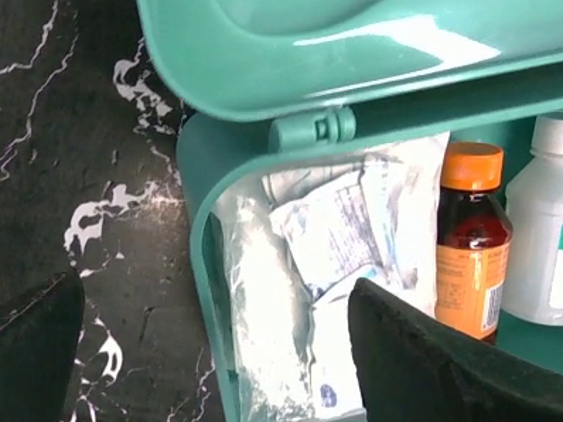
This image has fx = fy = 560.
- Which way should the gripper move sideways to back away from the orange cap at pixel (473, 164), left or right, from the camera's view?
- left
- Looking from the camera, where would a wedge on the orange cap at pixel (473, 164) stop it from drifting sideways into the white bottle at pixel (560, 200), left or right?
- right
- Which way does the white bottle at pixel (560, 200) travel if it's shoved inward, toward the photo's middle, right or left?
- left
